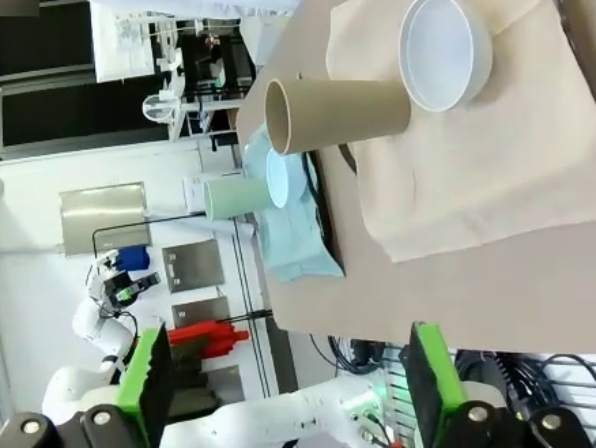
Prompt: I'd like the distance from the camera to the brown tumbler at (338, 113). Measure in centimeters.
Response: Roughly 53.0 cm.

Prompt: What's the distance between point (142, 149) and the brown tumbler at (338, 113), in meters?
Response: approx 4.238 m

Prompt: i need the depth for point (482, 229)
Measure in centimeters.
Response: About 49.4 cm from the camera.

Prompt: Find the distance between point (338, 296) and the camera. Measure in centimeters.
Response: 88.9 cm, roughly.

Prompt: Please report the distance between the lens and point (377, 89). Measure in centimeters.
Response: Roughly 55.7 cm from the viewpoint.

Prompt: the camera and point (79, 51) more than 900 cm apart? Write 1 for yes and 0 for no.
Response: 0

